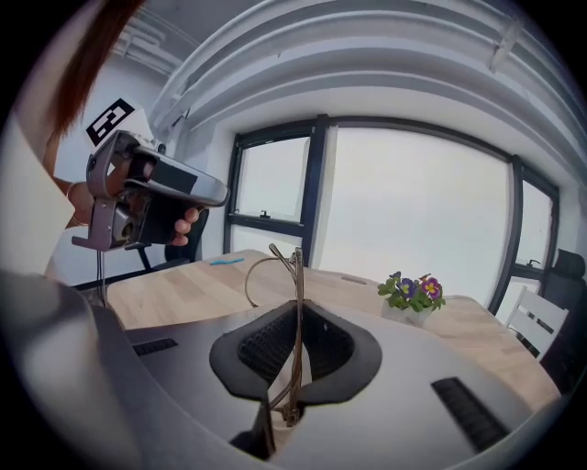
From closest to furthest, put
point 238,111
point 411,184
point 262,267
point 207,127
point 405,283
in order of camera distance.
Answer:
point 405,283
point 262,267
point 411,184
point 238,111
point 207,127

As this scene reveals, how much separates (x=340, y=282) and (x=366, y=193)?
0.65 m

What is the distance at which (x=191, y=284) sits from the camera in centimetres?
40.2

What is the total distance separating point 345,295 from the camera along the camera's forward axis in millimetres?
488

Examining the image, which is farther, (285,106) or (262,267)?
(285,106)

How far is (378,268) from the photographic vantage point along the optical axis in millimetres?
899

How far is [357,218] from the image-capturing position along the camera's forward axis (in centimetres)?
93.4

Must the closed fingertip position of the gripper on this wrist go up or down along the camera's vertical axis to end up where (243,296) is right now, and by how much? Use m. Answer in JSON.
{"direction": "down", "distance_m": 0.151}

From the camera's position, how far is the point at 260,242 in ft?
4.11

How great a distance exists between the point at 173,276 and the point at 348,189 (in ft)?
3.62

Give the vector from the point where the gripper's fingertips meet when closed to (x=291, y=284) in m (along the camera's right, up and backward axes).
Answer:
(-0.021, -0.149, -0.425)

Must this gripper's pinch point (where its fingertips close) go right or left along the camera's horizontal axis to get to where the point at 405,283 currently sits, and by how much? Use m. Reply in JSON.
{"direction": "right", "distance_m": 0.296}

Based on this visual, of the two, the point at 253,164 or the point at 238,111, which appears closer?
the point at 238,111

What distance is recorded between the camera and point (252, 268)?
599 millimetres

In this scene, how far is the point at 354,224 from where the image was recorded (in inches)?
37.30

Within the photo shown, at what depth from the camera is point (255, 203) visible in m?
1.26

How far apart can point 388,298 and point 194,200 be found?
0.47 m

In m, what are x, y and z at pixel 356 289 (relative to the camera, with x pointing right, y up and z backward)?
(0.243, -0.235, -0.531)

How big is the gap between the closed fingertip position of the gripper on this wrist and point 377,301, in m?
0.50

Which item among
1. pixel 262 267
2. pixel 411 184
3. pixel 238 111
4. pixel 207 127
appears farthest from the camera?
pixel 207 127

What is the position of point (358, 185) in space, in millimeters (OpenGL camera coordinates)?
(425, 337, -908)

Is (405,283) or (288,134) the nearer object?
(405,283)

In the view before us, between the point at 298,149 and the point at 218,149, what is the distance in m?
0.77

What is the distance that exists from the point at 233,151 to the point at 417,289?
5.564 ft

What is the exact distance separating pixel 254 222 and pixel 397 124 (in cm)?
137.4

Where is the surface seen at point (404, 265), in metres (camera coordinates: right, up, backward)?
(0.746, -0.227, -0.815)

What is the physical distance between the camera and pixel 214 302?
34.6cm
